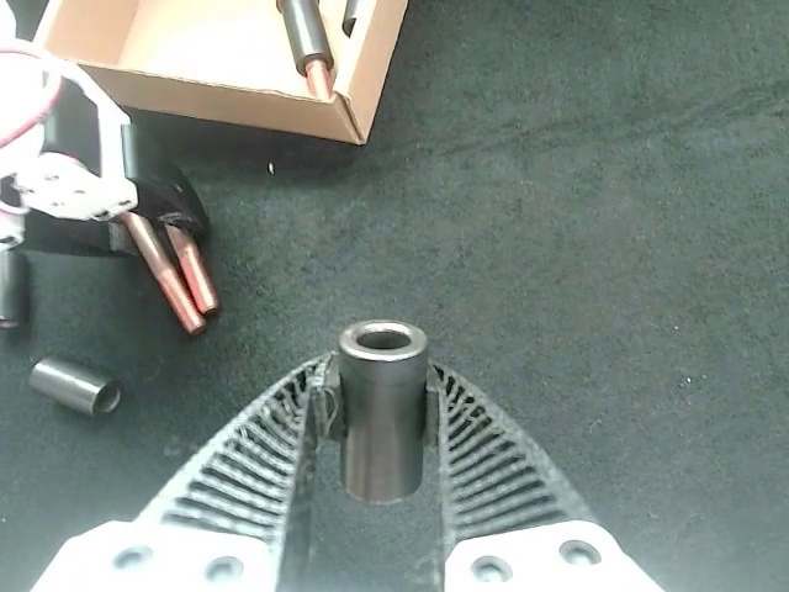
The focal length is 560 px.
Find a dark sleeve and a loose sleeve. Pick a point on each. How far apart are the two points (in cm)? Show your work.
Dark sleeve: pixel (382, 412), depth ≈ 12.3 cm
Loose sleeve: pixel (74, 385), depth ≈ 24.5 cm
Difference across the image ≈ 13.6 cm
Depth difference = 24.5 − 12.3 = 12.2 cm
Distance = √(difference across the image² + depth difference²) = √(13.6² + 12.2²) = 18.3 cm
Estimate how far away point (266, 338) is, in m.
0.250
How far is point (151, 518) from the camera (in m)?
0.083
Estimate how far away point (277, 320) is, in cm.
25.1
